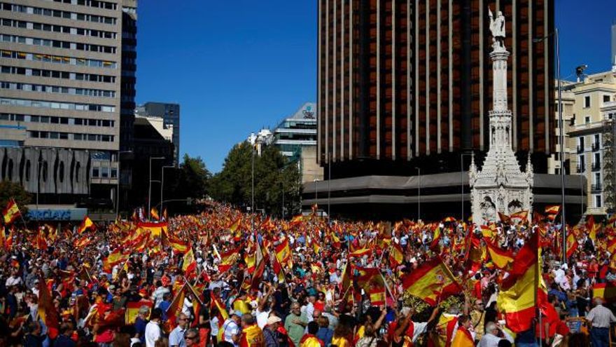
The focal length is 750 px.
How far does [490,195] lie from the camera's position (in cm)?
6366

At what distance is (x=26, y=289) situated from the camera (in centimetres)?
1978

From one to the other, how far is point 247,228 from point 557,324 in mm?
39630

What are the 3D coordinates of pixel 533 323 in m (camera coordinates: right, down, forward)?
(3.90, 2.59, 12.88)

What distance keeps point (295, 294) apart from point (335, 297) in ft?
3.31

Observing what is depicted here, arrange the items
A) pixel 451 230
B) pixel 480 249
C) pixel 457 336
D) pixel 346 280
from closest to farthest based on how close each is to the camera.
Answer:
pixel 457 336 < pixel 346 280 < pixel 480 249 < pixel 451 230

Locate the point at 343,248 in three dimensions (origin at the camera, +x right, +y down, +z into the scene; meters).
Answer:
(1.68, 3.57, 35.50)

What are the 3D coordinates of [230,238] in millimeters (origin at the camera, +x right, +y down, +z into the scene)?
(-4043, 3403, 38969)

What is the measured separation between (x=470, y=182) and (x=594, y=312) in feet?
173

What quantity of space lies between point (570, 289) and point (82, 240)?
915 inches

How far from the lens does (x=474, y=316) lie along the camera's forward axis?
13.9 metres

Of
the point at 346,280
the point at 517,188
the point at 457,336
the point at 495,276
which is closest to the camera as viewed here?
the point at 457,336

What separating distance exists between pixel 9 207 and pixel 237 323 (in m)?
27.6

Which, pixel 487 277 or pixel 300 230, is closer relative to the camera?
pixel 487 277

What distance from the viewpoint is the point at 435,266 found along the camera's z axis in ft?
42.5

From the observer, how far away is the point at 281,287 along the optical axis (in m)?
18.5

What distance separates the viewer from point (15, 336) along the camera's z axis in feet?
36.7

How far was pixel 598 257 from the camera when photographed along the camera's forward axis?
26.6 metres

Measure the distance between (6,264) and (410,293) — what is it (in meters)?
17.2

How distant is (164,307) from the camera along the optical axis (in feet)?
52.0

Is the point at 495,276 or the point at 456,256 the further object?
the point at 456,256

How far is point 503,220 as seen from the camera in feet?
135

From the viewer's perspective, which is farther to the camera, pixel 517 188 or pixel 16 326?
pixel 517 188
